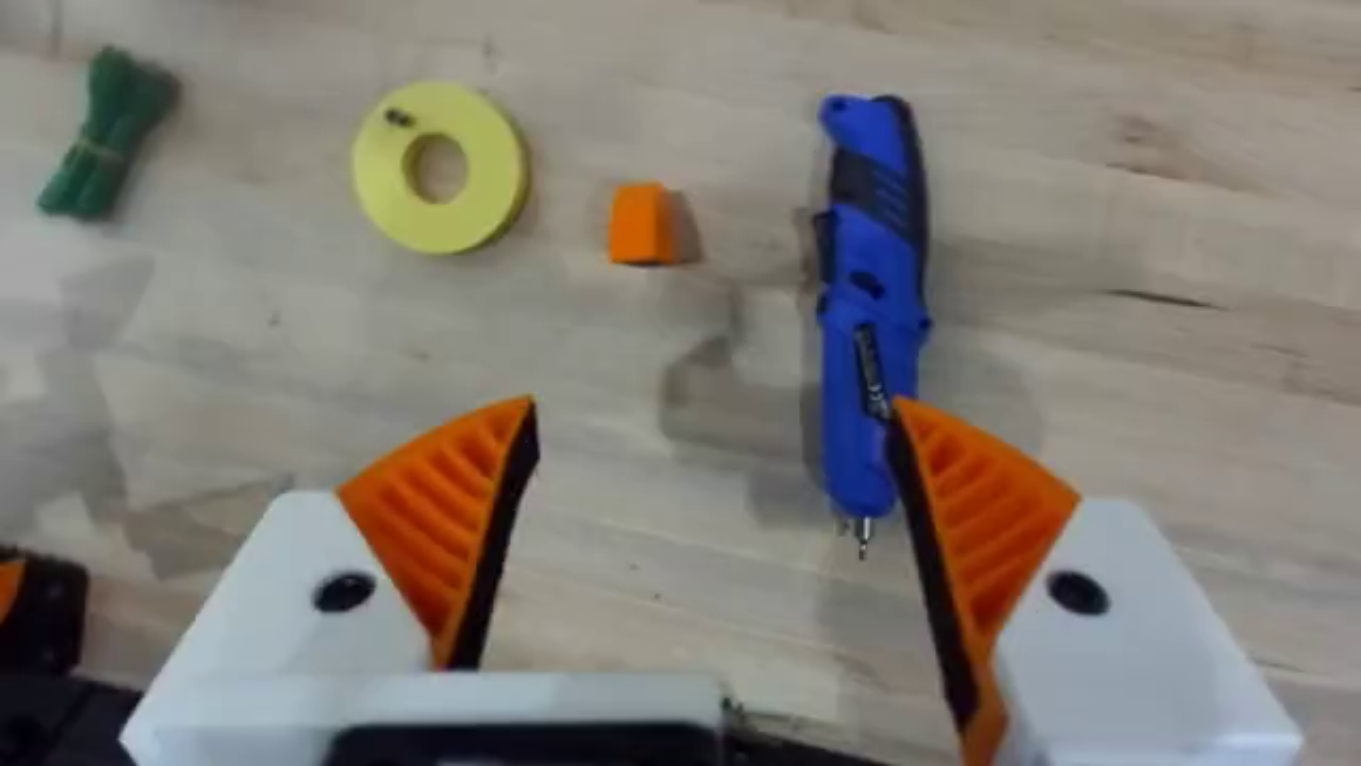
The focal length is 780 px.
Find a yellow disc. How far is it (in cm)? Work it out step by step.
Position in the image: (428, 109)
Endpoints: (378, 107), (501, 230)
Apparent size = √((501 - 378)² + (230 - 107)²) = 174 px
True size ≈ 8.7 cm
Depth = focal length × true size / apparent size = 780 × 8.7 / 174 = 39.0 cm
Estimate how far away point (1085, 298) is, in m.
0.401
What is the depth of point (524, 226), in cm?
42.2
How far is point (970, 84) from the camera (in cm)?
39.5
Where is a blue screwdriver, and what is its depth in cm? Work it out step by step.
Position in the image: (872, 226)
Endpoints: (868, 98), (876, 517)
Apparent size = √((876 - 868)² + (517 - 98)²) = 419 px
True size ≈ 20.2 cm
Depth = focal length × true size / apparent size = 780 × 20.2 / 419 = 37.6 cm
